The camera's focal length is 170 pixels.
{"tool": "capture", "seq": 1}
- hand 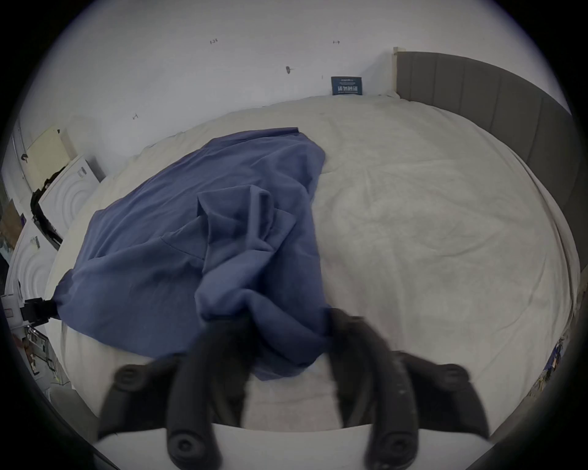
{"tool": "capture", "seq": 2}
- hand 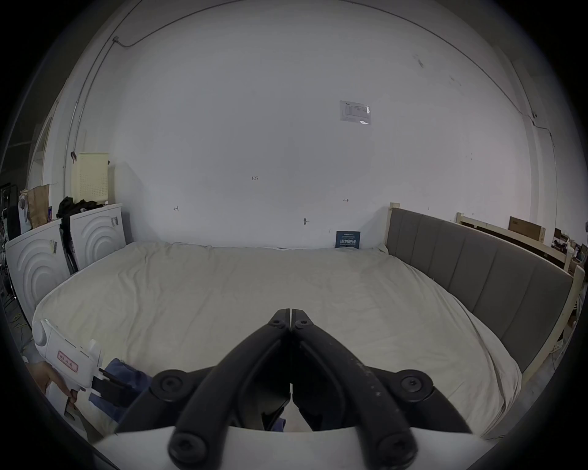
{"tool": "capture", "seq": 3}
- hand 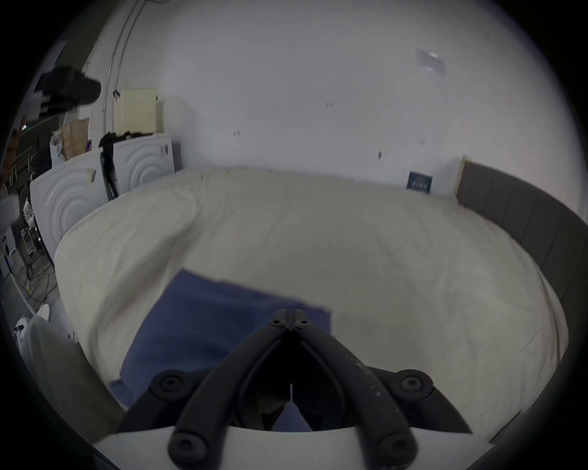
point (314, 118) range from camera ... 912 millimeters
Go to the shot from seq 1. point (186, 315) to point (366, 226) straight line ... 182 millimeters
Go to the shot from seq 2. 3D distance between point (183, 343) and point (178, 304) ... 190 millimeters
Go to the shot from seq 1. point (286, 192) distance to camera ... 166 millimeters
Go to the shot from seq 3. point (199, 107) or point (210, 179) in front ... point (210, 179)
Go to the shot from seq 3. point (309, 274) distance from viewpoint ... 269 millimeters
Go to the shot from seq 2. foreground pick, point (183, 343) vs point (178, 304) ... point (183, 343)
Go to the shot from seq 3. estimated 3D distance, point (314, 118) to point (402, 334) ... 1127 millimeters
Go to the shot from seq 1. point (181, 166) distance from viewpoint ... 274 millimeters
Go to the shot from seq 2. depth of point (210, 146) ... 1018 millimeters
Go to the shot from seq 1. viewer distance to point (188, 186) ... 227 millimeters
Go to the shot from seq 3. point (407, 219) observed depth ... 471 millimeters
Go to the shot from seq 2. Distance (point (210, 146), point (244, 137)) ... 246 millimeters
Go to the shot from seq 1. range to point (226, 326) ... 76 millimeters
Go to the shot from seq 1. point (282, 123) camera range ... 370 millimeters
